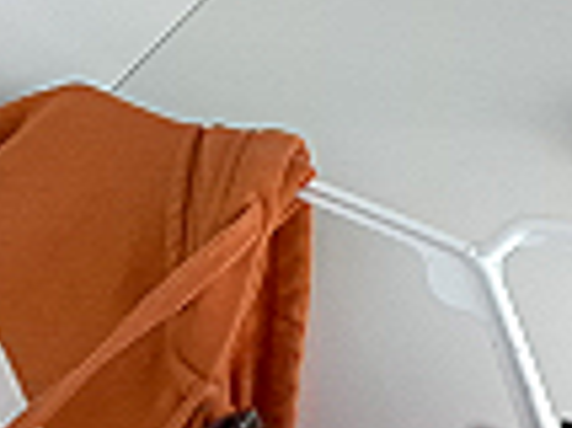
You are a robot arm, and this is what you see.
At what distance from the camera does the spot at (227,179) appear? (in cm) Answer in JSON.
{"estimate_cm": 21.0}
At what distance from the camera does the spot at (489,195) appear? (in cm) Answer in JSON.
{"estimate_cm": 25.8}
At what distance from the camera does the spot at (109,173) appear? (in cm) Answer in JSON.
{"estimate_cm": 24.8}
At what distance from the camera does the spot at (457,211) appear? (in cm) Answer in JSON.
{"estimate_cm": 26.1}
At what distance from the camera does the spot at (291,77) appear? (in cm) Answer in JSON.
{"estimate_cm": 31.3}
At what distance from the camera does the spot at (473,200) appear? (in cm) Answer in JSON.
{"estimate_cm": 26.0}
